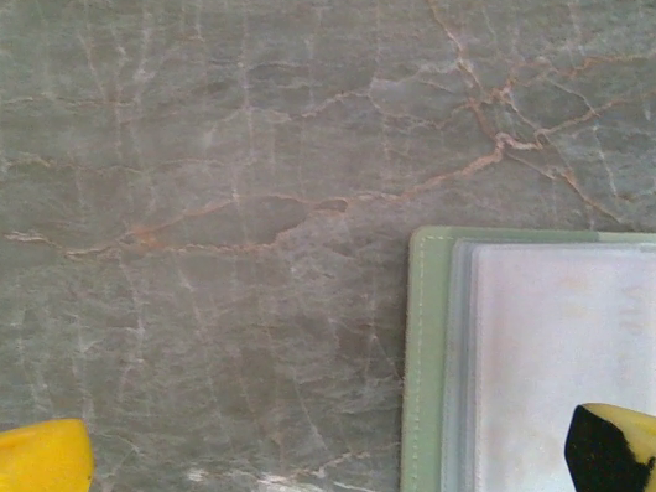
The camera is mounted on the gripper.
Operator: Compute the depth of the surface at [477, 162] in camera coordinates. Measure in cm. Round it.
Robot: About 16 centimetres.
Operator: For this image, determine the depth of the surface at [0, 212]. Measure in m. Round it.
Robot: About 0.17 metres.
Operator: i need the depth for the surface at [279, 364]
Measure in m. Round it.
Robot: About 0.16 metres.
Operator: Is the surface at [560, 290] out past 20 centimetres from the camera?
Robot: No.
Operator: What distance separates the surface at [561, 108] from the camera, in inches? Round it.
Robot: About 6 inches.
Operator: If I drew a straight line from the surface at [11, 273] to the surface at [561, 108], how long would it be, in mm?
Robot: About 194 millimetres.
